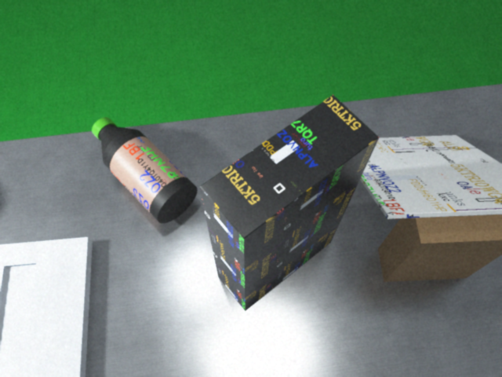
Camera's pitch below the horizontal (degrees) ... 64
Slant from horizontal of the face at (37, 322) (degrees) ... 0
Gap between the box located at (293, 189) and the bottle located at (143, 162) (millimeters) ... 94
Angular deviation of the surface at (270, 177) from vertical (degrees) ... 90
